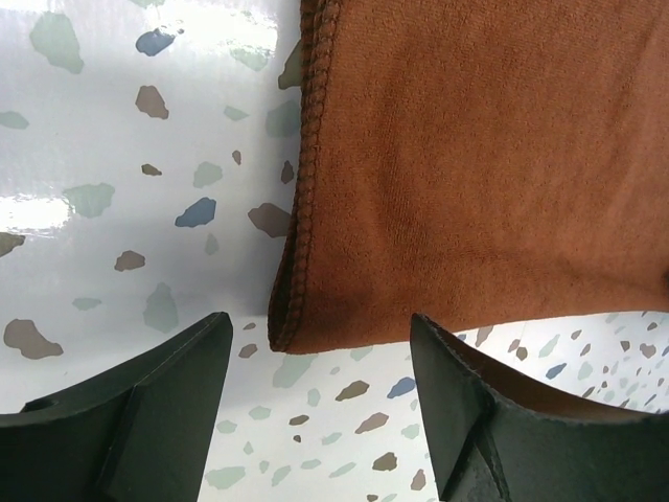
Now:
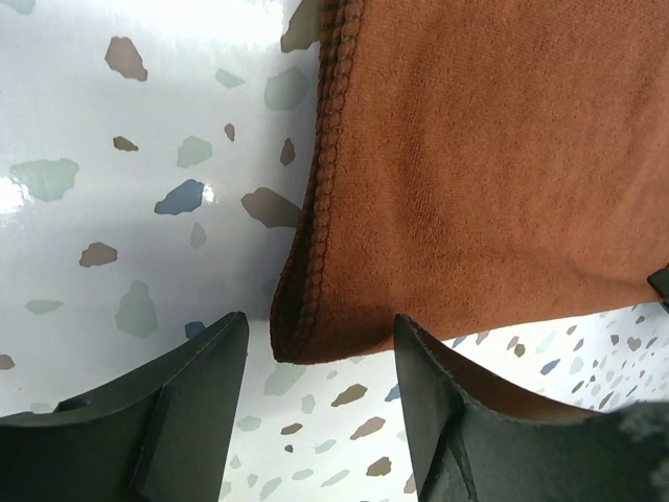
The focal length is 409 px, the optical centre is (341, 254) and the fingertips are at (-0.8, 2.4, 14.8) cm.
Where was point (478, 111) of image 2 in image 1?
[452, 125]
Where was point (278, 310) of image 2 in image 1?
[274, 306]
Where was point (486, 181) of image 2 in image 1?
[465, 188]
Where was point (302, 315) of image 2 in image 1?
[289, 308]
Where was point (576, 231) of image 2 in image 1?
[565, 233]
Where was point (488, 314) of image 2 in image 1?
[474, 312]
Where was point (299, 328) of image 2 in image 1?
[287, 321]
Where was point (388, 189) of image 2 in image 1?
[368, 198]
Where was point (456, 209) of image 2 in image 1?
[433, 214]
